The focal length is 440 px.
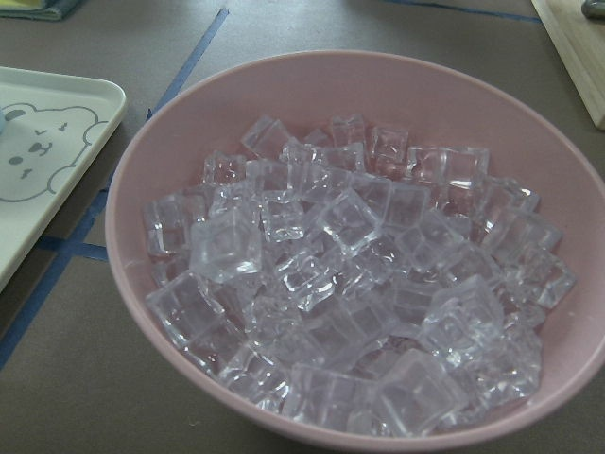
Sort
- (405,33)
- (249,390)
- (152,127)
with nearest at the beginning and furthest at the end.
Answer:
(249,390)
(152,127)
(405,33)

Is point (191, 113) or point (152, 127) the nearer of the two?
point (152, 127)

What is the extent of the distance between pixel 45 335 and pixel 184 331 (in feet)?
0.41

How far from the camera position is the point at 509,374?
158 millimetres

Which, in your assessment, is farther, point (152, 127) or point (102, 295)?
point (102, 295)

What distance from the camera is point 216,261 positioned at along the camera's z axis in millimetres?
180

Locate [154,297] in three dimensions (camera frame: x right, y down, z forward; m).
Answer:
(-0.052, 0.024, 0.153)

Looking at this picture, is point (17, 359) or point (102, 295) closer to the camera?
point (17, 359)

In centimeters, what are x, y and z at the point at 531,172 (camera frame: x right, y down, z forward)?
(11.2, -2.8, 21.6)

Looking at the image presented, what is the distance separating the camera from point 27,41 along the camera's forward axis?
0.41 meters

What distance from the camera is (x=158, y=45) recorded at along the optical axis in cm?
41.8

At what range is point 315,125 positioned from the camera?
0.853 feet

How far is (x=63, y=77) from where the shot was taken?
0.36 meters

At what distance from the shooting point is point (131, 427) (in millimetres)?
205

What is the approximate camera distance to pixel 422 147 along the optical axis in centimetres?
25.5

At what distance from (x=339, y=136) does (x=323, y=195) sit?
1.99 inches

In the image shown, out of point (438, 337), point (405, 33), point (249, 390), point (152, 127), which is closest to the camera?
point (249, 390)

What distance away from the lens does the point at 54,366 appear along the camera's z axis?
0.22m

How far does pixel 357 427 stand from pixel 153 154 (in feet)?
0.47

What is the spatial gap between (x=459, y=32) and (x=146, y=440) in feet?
1.51

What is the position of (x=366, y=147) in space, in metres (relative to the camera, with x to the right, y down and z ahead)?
(0.037, -0.048, 0.257)

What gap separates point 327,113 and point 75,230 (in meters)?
0.17

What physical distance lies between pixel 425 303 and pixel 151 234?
0.12 m
